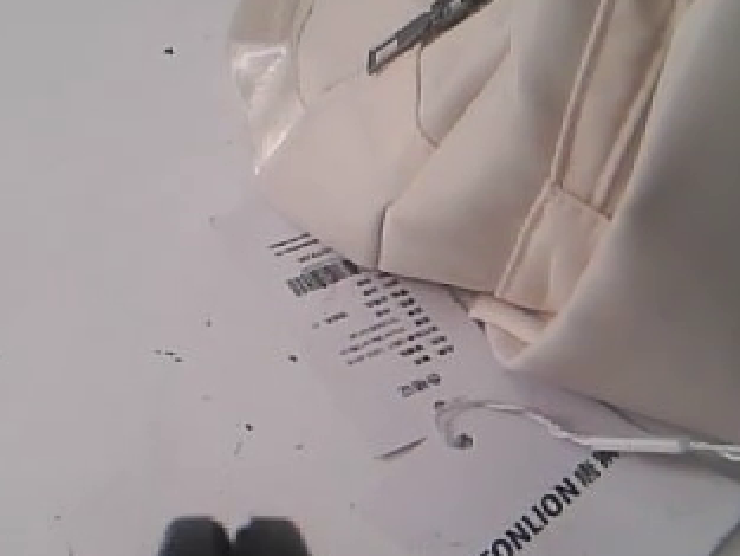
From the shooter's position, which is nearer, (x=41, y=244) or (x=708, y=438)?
(x=708, y=438)

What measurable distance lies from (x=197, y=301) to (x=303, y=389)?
0.045 m

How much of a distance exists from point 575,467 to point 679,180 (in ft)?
0.297

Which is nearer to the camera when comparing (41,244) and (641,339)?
(641,339)

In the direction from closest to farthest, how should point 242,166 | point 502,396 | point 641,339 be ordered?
1. point 641,339
2. point 502,396
3. point 242,166

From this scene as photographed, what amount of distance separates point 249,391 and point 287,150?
0.236 ft

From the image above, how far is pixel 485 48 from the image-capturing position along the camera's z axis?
0.835 ft

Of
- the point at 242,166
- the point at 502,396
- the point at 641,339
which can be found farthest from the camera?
the point at 242,166

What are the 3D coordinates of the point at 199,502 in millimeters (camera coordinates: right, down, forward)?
(-39, 52, 265)

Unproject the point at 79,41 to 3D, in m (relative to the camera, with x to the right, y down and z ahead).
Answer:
(-0.110, -0.090, 0.435)

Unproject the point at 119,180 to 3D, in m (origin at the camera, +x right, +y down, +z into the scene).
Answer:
(-0.079, -0.031, 0.363)

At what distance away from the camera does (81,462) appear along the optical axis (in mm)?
273

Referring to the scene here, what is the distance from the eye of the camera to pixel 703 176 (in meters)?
0.206

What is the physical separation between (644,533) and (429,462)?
0.158 ft

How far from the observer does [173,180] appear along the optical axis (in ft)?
1.192

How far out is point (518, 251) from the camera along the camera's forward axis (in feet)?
0.858

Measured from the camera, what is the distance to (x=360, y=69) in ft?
0.994

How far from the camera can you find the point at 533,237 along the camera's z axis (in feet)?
0.832

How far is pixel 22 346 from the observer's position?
0.998 ft

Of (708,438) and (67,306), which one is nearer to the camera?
(708,438)

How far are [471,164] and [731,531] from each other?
96mm

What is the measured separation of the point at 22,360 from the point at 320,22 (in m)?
0.129

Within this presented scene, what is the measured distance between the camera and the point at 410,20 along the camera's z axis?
298mm
